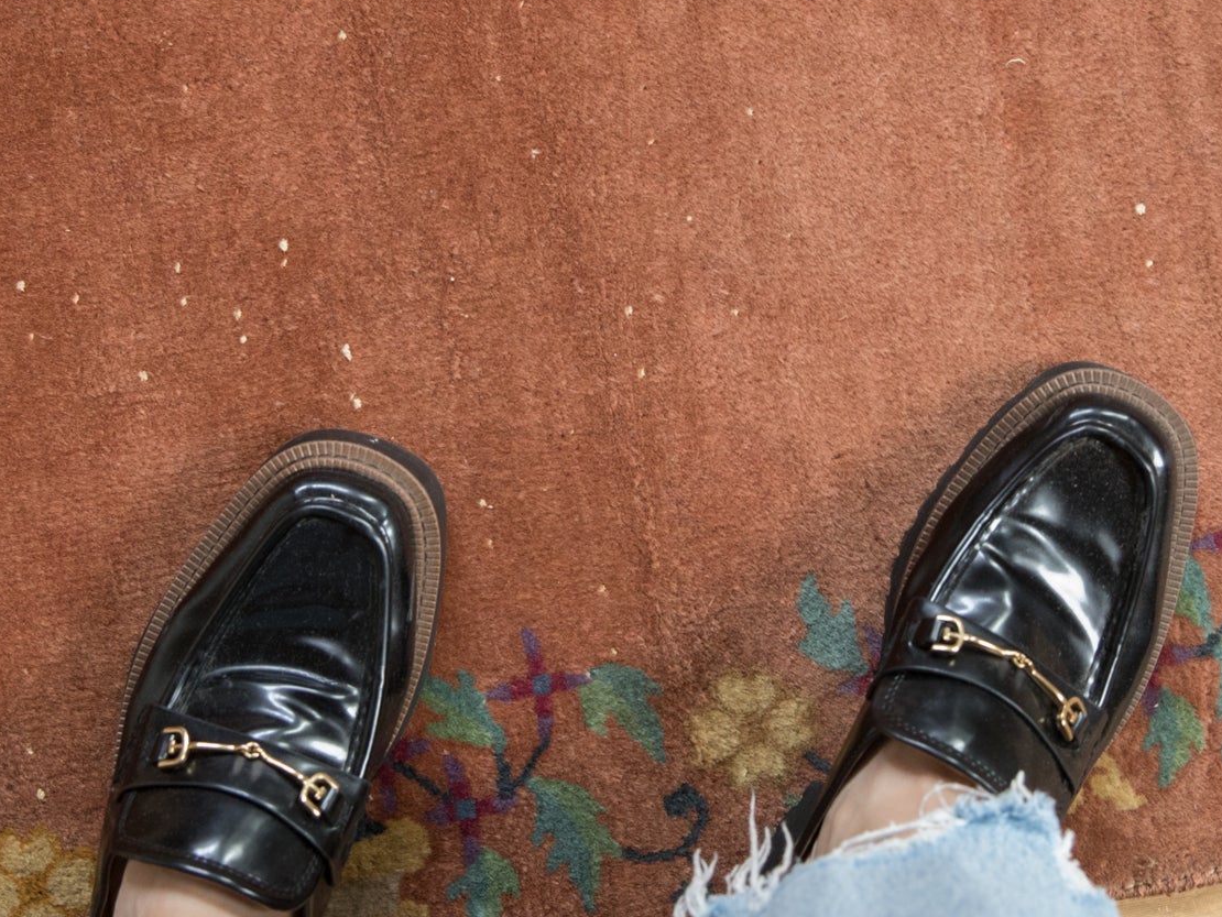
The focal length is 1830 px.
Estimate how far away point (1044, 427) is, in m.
0.612
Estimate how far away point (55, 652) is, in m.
0.628
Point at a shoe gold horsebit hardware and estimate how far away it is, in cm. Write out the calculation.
Position in the image: (250, 750)
Opposite edges: (165, 739), (333, 790)
Span in the image = √((333 − 165)² + (790 − 739)²) = 176 px
Real span ≈ 5.7 cm
Depth = focal length × real span / span in the image = 1830 × 5.7 / 176 = 59.3 cm
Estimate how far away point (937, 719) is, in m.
0.590
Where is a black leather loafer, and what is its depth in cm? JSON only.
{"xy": [281, 680], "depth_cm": 60.7}
